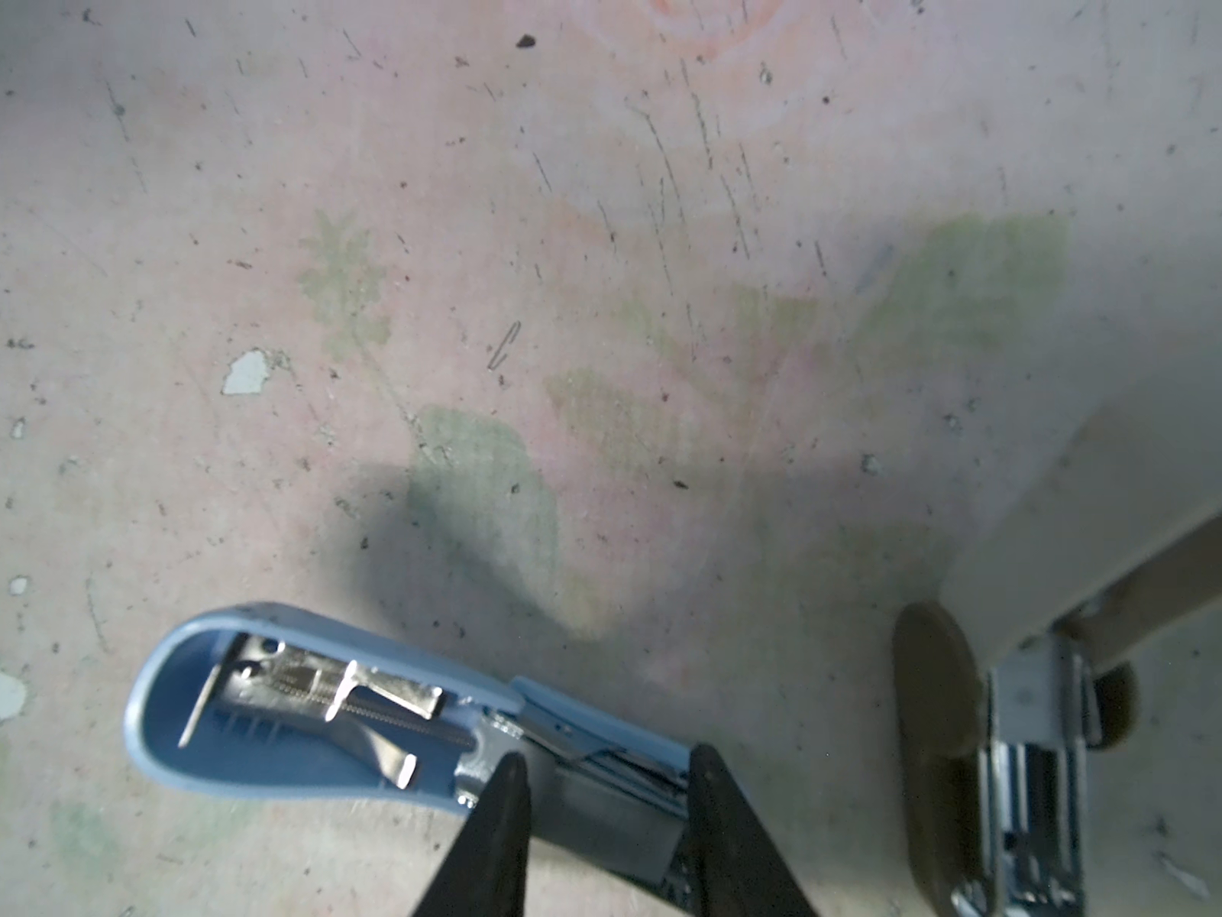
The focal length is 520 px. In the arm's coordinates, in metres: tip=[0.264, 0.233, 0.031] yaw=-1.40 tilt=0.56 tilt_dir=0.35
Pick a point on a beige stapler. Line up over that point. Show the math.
Beige stapler: pixel (1031, 716)
Spot straight below the gripper: (607, 733)
Offset right in the picture ≈ 0.077 m
Offset up in the picture ≈ 0.011 m
Picture right, in the arm's axes = (cos(yaw), sin(yaw)) = (cos(-1.40), sin(-1.40)) = (0.170, -0.985)
Picture up, in the arm's axes = (-sin(yaw), cos(yaw)) = (0.985, 0.170)
Move = offset right × picture right + offset up × picture up = 0.077 × (0.170, -0.985) + 0.011 × (0.985, 0.170) = (0.024, -0.074) m
Goal = tip + move = (0.264, 0.233) + (0.024, -0.074) = (0.288, 0.159) m
Length of the move = √(0.024² + (-0.074)²) = 0.078 m
Lined up before moving (within 0.02 m)? 0.078 ≥ 0.02, so no
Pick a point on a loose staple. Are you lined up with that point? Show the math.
Loose staple: pixel (505, 342)
Spot straight below the gripper: (607, 733)
Offset right in the picture ≈ -0.023 m
Offset up in the picture ≈ 0.082 m
Picture right, in the arm's axes = (cos(yaw), sin(yaw)) = (cos(-1.40), sin(-1.40)) = (0.170, -0.985)
Picture up, in the arm's axes = (-sin(yaw), cos(yaw)) = (0.985, 0.170)
Move = offset right × picture right + offset up × picture up = -0.023 × (0.170, -0.985) + 0.082 × (0.985, 0.170) = (0.077, 0.037) m
Goal = tip + move = (0.264, 0.233) + (0.077, 0.037) = (0.341, 0.270) m
Length of the move = √(0.077² + 0.037²) = 0.085 m
Lined up (within 0.02 m)? 0.085 ≥ 0.02, so no
